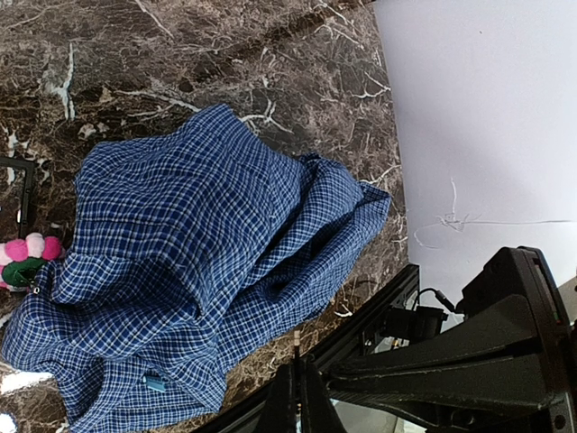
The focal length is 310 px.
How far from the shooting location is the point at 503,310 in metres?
0.091

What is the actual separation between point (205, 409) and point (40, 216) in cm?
25.1

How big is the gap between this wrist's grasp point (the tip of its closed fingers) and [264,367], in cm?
31.0

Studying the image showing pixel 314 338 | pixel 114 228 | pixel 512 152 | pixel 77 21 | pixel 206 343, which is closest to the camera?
pixel 114 228

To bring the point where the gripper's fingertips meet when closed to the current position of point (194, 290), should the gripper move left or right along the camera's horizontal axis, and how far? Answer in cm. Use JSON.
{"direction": "left", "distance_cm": 4.3}

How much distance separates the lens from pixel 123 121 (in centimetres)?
24.1

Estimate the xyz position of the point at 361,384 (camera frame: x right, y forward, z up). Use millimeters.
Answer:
(25, 88, -55)

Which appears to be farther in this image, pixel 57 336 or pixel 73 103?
pixel 73 103

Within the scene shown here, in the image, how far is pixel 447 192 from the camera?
25.87 inches

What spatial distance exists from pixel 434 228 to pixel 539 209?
267mm

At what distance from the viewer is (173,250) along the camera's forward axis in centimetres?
12.3

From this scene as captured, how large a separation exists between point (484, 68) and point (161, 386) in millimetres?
785

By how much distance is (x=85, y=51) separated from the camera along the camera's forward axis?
206mm

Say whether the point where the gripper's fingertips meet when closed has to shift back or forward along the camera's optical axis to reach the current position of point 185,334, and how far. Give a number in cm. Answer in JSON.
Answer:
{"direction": "forward", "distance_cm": 7.4}

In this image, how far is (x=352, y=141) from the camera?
508 millimetres

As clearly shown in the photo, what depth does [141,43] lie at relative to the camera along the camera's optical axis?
0.805ft

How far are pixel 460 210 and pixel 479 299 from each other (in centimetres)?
60.5

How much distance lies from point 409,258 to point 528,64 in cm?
56.1

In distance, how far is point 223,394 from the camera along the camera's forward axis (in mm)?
290

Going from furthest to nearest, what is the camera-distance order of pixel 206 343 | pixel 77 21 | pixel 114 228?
pixel 77 21 → pixel 206 343 → pixel 114 228

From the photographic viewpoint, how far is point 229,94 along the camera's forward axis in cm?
32.4

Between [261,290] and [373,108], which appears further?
[373,108]

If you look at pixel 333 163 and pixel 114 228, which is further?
pixel 333 163

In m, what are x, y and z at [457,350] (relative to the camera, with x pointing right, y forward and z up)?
(0.058, 0.086, -0.046)

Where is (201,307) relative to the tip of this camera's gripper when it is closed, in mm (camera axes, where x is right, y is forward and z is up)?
(-42, 49, 10)

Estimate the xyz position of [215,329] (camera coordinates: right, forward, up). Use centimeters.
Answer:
(-3.9, 16.7, -6.6)

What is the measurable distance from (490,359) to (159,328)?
0.506 ft
